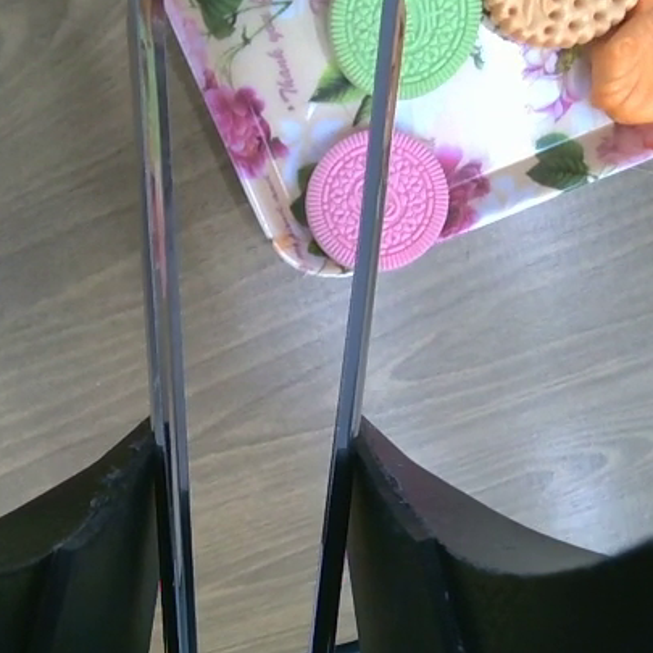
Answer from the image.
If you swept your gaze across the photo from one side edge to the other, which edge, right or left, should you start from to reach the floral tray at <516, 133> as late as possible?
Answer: left
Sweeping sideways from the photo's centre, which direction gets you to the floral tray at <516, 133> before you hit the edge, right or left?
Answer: right
